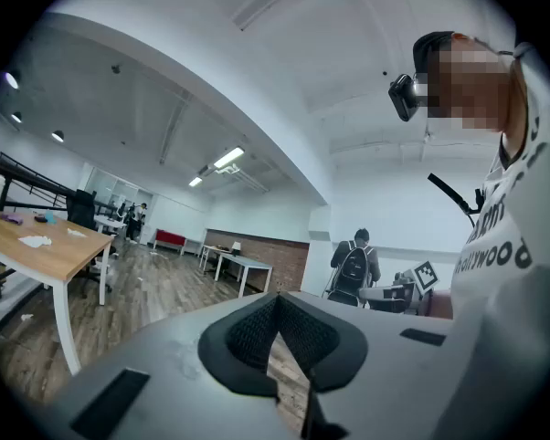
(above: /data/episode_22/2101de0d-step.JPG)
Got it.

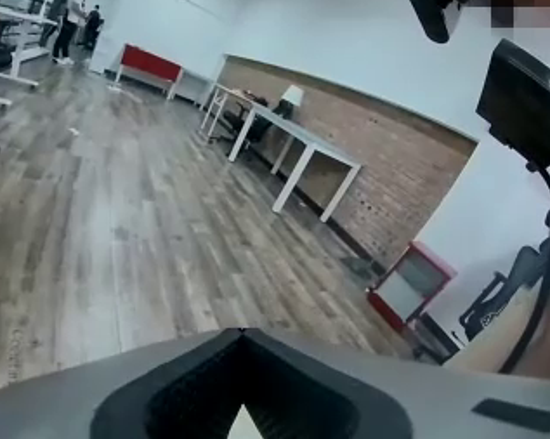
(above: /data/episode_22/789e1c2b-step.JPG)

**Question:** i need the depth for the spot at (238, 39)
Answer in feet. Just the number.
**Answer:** 15.8

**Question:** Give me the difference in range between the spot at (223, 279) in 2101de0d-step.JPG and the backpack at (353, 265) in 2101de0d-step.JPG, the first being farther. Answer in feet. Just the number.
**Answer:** 7.9

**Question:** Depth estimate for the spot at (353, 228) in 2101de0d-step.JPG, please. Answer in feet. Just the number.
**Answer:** 7.3

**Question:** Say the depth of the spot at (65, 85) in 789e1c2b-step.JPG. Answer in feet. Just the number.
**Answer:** 8.2

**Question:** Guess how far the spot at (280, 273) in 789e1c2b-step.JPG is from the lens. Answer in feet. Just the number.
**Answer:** 5.3

